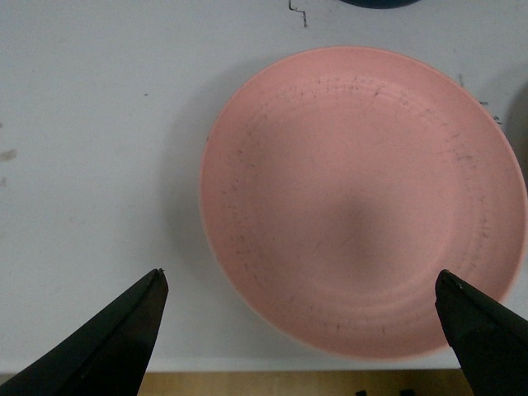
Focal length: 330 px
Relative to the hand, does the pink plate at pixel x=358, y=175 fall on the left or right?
right
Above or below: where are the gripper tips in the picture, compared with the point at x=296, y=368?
above
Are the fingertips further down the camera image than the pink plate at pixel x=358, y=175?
yes
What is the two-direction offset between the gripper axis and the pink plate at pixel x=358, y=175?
right 6.4 centimeters / down 3.8 centimeters
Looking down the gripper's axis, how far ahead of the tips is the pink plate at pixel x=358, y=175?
~15.1 centimeters
